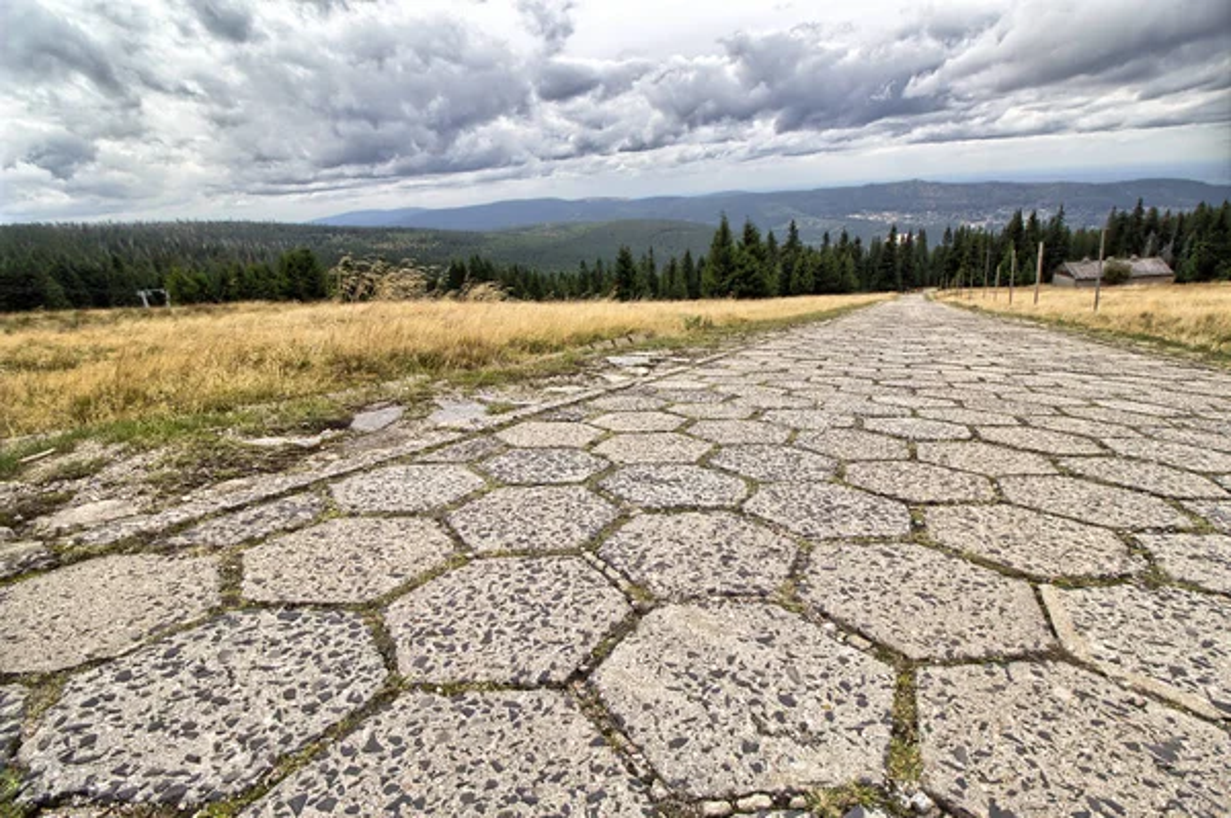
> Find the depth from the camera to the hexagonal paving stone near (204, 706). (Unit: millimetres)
693 millimetres
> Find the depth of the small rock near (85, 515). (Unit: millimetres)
1115 millimetres
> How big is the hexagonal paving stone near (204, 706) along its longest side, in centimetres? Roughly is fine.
37 centimetres
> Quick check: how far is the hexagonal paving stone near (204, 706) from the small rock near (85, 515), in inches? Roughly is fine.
25 inches
